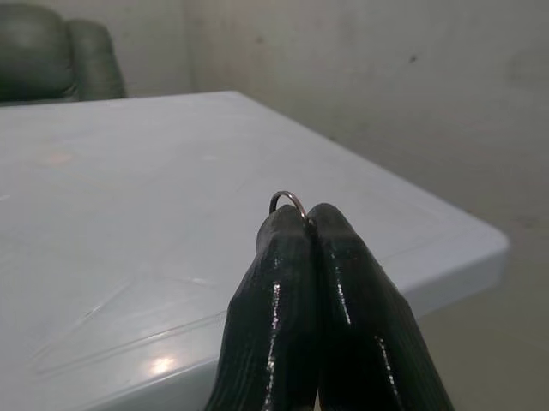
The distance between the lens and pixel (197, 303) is 0.228 m.
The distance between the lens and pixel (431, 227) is 0.310 m.
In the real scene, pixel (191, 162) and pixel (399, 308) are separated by 0.414 m, point to point.
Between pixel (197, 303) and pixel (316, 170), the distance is 0.244 m.
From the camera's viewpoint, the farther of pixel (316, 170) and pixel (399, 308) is pixel (316, 170).
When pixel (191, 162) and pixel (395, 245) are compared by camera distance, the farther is pixel (191, 162).
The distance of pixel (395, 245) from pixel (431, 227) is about 0.049 m.
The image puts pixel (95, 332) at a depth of 0.209 m.
